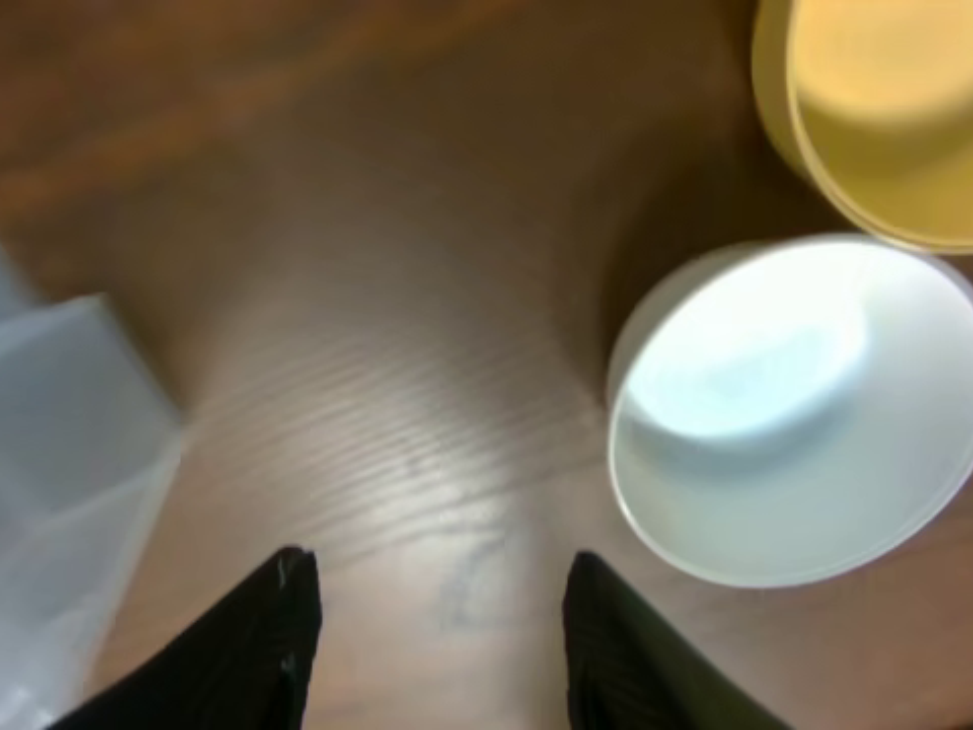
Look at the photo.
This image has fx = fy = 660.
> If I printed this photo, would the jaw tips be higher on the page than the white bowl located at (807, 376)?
no
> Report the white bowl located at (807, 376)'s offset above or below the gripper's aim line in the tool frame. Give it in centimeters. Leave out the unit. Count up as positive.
-3.5
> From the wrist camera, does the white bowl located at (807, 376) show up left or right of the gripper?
right
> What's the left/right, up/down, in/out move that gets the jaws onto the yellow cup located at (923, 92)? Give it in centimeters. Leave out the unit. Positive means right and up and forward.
(+15.5, +6.3, +15.3)
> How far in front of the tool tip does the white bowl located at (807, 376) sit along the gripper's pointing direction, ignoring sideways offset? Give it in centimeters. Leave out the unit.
14.9
